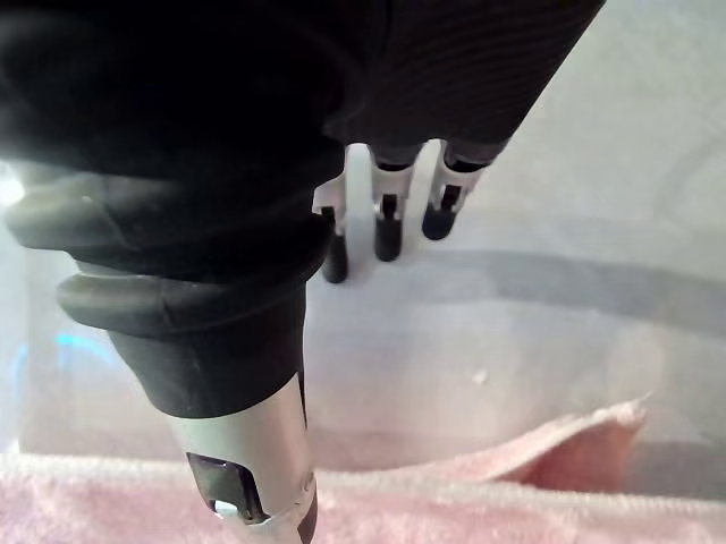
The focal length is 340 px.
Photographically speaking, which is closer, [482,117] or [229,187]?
[229,187]

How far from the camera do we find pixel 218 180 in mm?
48

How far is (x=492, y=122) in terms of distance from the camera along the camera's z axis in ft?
0.277

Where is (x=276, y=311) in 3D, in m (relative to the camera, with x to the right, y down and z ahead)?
(-0.015, 0.005, 0.065)

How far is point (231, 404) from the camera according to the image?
0.231 ft

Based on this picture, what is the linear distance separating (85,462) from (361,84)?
0.701ft

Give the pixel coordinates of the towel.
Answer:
(454, 486)

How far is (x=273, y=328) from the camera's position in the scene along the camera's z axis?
67mm

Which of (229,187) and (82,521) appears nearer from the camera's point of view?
(229,187)

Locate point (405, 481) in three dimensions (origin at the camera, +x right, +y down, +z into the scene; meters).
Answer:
(0.022, 0.086, 0.150)

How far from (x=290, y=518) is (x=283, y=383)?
0.169ft

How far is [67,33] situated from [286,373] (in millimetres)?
63

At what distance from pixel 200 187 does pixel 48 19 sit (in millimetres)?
22

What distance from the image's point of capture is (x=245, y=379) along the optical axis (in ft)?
0.225

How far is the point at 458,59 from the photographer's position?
6.3 cm

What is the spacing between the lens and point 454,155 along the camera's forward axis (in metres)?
0.112

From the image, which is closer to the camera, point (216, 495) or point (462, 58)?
point (462, 58)

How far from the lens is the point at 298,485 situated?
0.098 m
